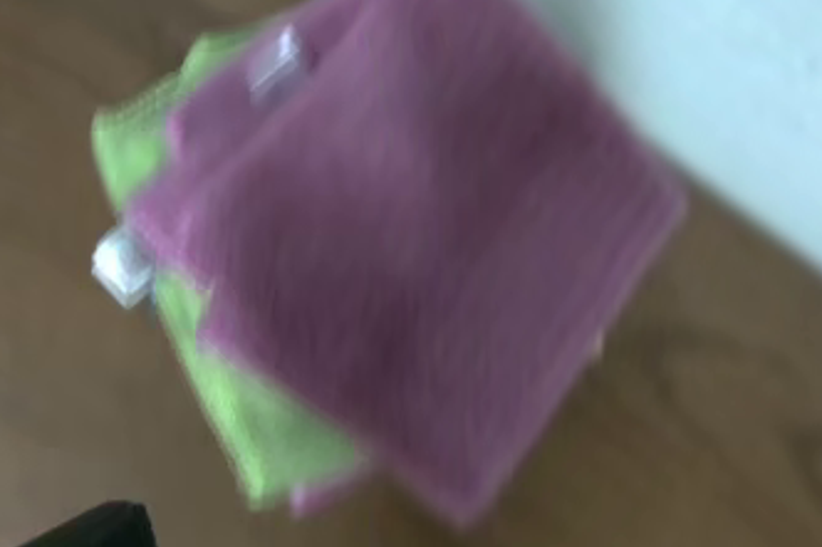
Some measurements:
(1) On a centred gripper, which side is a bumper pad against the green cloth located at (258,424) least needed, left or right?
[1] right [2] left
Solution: [1]
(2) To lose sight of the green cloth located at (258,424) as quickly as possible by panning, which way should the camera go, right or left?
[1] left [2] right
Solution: [2]
